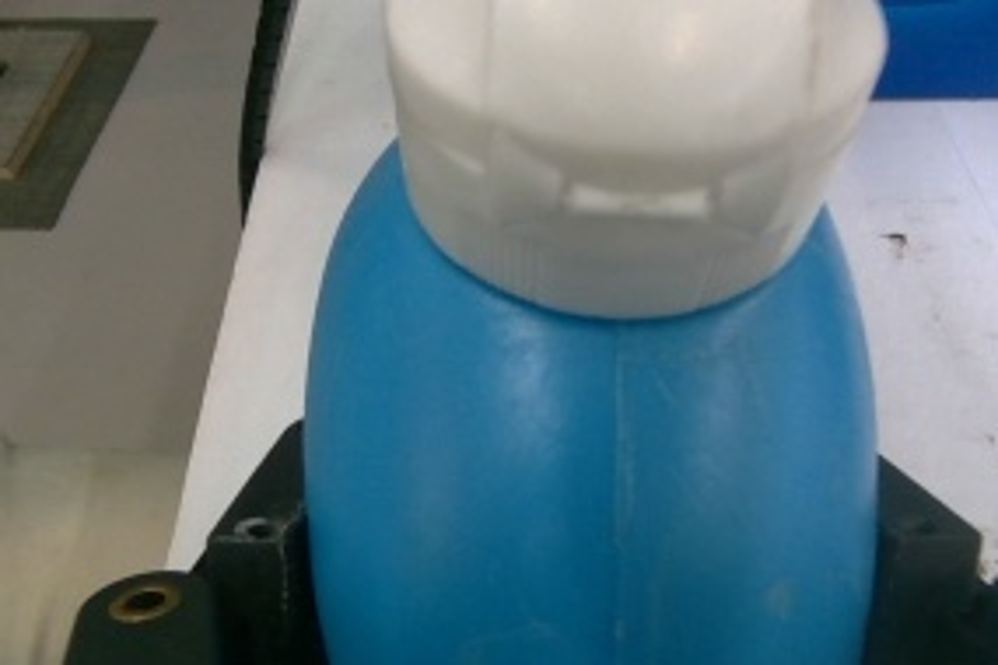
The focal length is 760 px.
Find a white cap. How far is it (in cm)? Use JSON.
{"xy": [628, 131], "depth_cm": 5.2}
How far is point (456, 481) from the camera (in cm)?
6.7
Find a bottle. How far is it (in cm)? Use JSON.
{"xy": [590, 428], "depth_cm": 6.4}
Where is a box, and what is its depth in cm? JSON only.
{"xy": [978, 47], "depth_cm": 31.7}
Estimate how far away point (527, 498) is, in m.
0.07
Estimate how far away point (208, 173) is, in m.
1.36
